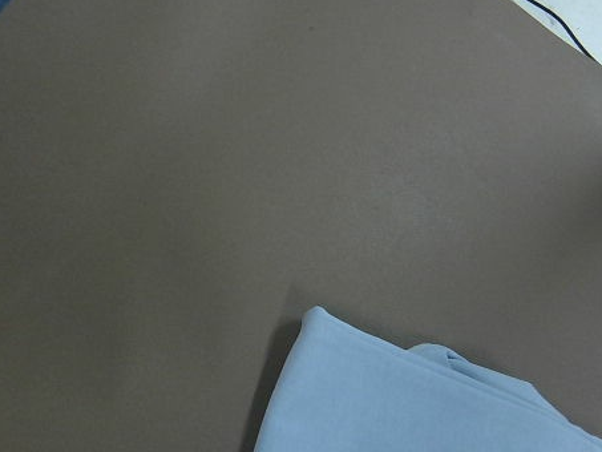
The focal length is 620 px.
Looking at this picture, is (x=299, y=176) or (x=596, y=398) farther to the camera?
(x=596, y=398)

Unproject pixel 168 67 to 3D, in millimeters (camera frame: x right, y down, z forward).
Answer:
(-60, -71, 275)

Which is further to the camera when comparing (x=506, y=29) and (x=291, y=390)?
(x=506, y=29)

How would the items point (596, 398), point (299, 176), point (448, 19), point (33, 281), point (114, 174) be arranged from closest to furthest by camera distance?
point (33, 281) < point (114, 174) < point (299, 176) < point (596, 398) < point (448, 19)

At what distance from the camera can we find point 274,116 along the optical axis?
0.292 m

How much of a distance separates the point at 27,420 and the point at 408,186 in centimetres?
20.0

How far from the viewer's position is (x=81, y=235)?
0.773 feet

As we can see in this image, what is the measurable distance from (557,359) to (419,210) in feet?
0.342

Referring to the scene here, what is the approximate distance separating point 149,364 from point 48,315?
0.134 ft

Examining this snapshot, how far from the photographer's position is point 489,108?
14.08 inches

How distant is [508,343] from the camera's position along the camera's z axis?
30.8 cm

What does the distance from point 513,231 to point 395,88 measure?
0.327 ft

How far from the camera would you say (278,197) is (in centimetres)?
27.8

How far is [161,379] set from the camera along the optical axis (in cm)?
23.2

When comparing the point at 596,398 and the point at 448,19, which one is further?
the point at 448,19

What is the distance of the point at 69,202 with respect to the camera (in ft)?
0.780

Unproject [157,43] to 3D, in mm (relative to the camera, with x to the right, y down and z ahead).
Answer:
(-65, -82, 277)

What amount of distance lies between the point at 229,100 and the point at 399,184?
94 millimetres

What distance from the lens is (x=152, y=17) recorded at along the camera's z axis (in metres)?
0.280

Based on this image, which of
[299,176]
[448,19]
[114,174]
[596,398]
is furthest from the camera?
[448,19]

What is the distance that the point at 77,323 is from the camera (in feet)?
0.739

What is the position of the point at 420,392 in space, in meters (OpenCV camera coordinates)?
(0.053, 0.074, 0.277)

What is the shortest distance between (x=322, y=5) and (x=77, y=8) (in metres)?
0.127
